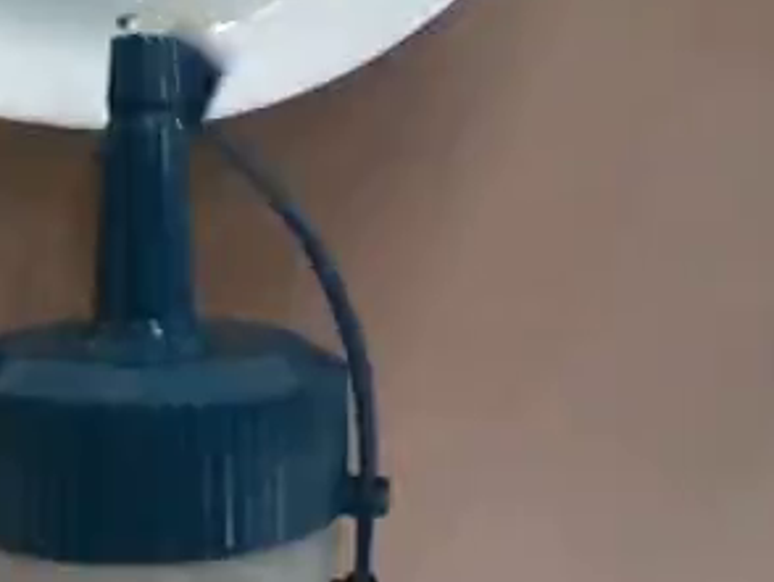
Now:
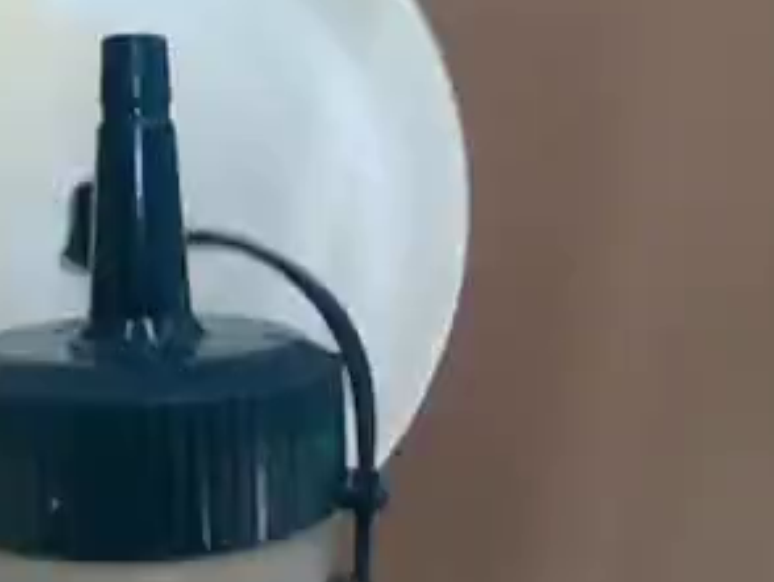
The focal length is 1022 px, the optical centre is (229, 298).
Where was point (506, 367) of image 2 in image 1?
out of view
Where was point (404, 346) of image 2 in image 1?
out of view
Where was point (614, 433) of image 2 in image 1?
out of view
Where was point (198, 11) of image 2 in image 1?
out of view
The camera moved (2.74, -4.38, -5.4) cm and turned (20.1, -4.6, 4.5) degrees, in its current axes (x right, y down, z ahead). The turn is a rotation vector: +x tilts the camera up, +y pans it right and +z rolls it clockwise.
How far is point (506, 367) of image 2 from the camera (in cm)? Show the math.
Match in image 1: out of view, so can't triangulate
Depth ≈ 28.0 cm
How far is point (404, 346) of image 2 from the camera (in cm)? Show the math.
Match in image 1: out of view, so can't triangulate
Depth ≈ 24.8 cm
